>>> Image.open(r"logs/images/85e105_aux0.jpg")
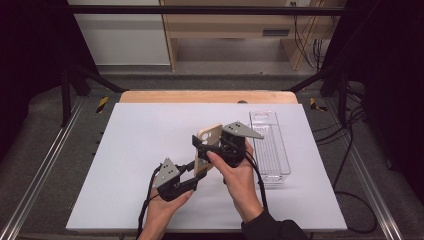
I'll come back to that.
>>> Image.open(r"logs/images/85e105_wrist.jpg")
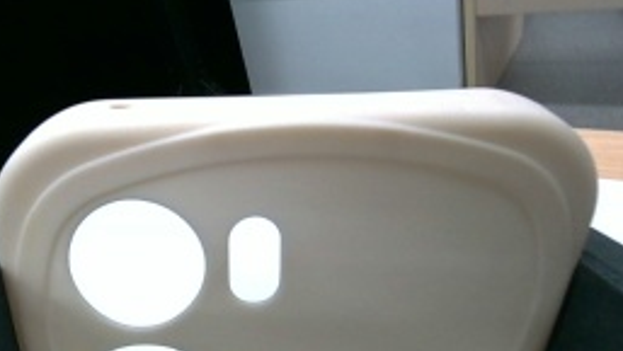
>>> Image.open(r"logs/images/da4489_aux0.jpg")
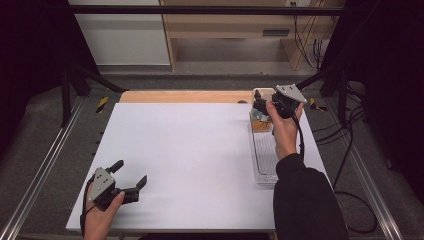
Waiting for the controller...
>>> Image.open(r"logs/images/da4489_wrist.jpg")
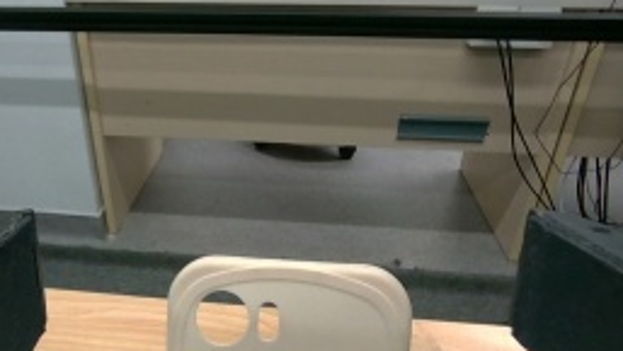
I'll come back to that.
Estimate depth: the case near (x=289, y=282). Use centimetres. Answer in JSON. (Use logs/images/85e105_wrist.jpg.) {"result_cm": 7.5}
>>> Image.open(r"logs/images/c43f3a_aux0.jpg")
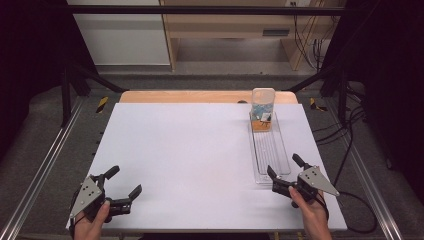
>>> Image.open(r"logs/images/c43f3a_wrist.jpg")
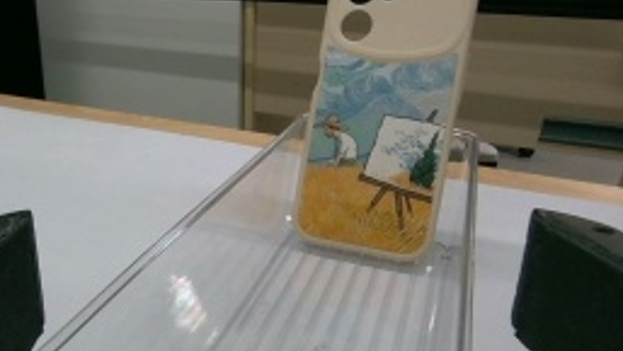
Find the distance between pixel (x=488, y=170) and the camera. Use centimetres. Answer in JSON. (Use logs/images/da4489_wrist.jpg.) {"result_cm": 178.2}
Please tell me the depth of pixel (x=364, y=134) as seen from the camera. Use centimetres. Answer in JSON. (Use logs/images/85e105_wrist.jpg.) {"result_cm": 6.8}
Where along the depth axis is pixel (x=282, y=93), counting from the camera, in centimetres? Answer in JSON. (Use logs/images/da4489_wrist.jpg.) {"result_cm": 133.6}
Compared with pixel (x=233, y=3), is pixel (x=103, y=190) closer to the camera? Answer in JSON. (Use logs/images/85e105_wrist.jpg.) {"result": true}
